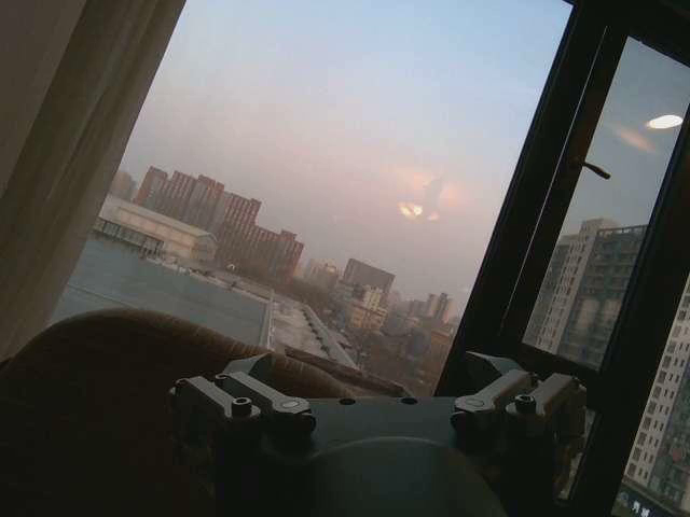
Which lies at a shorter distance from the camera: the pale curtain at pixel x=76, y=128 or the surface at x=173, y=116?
The pale curtain at pixel x=76, y=128

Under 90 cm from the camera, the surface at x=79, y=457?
Yes

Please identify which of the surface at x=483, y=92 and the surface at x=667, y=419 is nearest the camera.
The surface at x=483, y=92

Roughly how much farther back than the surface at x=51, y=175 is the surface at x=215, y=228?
Around 15.2 cm

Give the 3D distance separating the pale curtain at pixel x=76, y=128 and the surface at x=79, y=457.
Around 47.4 cm

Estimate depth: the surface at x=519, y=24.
Around 87.1 cm

